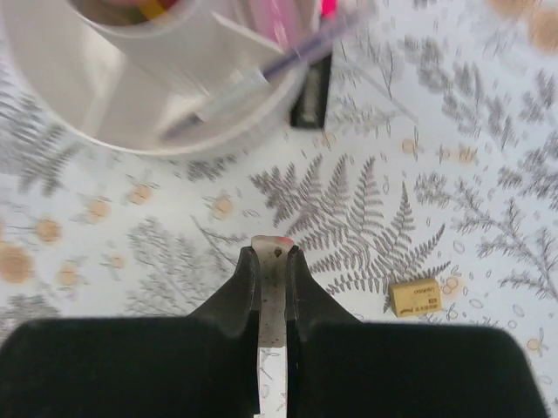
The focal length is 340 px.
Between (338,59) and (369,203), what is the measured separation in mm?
104

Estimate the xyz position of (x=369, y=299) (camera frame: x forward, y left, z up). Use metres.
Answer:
(0.255, -0.067, -0.064)

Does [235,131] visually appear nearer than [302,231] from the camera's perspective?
Yes

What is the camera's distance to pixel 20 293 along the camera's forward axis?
0.262 metres

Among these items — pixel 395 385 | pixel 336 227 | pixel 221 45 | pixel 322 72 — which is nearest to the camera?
pixel 395 385

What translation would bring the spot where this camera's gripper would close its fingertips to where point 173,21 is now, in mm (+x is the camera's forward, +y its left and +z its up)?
(-21, 38, 92)

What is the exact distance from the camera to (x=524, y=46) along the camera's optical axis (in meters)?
0.236

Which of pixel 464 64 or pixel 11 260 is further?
pixel 11 260

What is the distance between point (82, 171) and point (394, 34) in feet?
0.809

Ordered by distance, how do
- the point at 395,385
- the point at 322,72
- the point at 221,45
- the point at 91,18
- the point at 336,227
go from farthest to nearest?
the point at 336,227
the point at 322,72
the point at 221,45
the point at 91,18
the point at 395,385

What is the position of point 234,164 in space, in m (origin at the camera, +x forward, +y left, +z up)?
(0.249, 0.033, 0.035)

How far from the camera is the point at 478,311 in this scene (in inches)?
9.97

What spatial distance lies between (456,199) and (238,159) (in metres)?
0.161

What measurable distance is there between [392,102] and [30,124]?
26.6 cm

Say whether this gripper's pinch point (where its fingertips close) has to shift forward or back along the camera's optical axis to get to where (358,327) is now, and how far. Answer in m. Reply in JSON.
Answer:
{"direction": "back", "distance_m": 0.116}

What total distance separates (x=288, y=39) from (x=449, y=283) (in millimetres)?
202

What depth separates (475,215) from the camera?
247 mm

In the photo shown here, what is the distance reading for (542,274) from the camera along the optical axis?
0.250 meters

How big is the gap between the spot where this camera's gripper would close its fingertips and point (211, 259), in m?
0.118

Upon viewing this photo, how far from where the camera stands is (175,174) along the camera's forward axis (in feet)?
0.823

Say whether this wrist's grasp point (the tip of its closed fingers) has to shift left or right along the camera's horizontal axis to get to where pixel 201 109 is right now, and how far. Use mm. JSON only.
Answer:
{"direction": "left", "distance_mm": 38}

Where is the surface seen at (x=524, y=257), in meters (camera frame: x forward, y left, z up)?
(0.249, -0.180, -0.033)

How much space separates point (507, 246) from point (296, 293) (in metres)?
0.225

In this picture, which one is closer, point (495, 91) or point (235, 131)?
point (235, 131)

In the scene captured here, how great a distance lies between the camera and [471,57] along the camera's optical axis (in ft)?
0.780

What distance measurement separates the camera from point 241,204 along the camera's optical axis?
25.1 cm

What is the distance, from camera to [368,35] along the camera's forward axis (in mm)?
239
